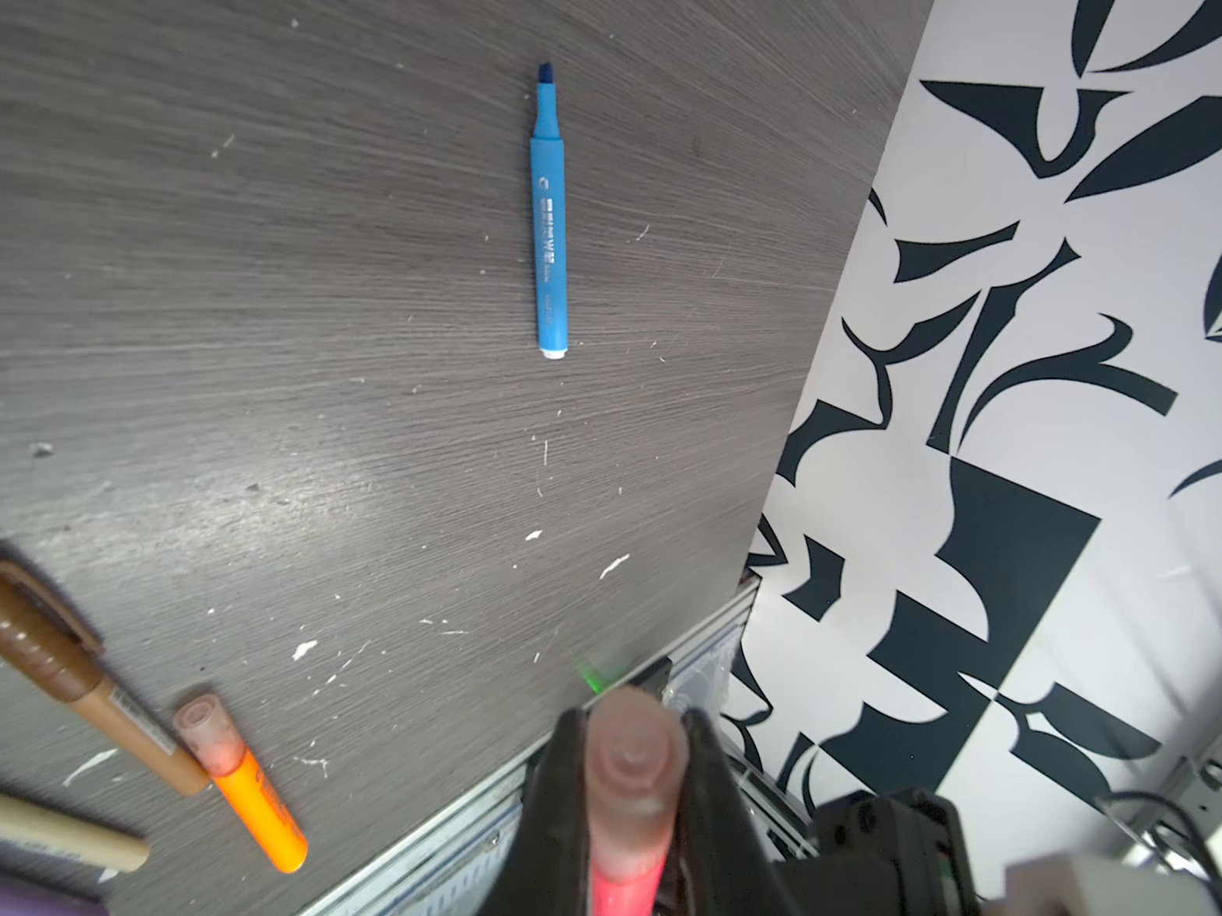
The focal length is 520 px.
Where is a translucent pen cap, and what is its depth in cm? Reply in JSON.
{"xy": [203, 723], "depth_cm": 21.6}
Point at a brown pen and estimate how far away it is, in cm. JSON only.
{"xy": [27, 635], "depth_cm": 16.3}
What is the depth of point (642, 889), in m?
0.085
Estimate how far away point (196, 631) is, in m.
0.209
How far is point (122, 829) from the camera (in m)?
0.219
